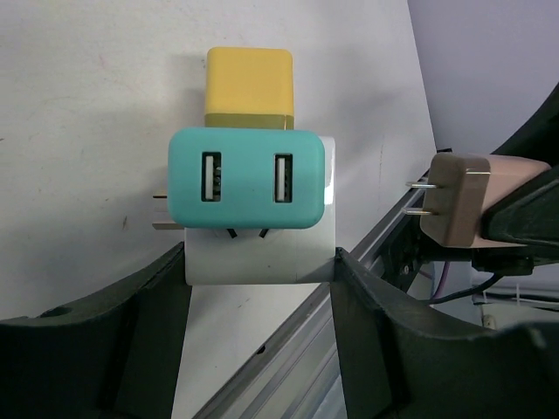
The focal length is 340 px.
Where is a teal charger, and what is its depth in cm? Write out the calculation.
Pixel: (236, 178)
Edge pixels: (168, 178), (324, 178)
Span in pixels = 324 - 168 = 156 px
True span ≈ 4.1 cm
Distance from the camera = focal length · true span / span in pixels = 340 · 4.1 / 156 = 8.9 cm
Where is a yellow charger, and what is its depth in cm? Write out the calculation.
Pixel: (249, 80)
Edge pixels: (206, 86), (293, 89)
Span in pixels = √((293 - 206)² + (89 - 86)²) = 87 px
True span ≈ 3.9 cm
Distance from the camera = focal length · true span / span in pixels = 340 · 3.9 / 87 = 15.2 cm
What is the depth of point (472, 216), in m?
0.147
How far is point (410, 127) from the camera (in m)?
0.492
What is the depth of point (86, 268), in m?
0.148
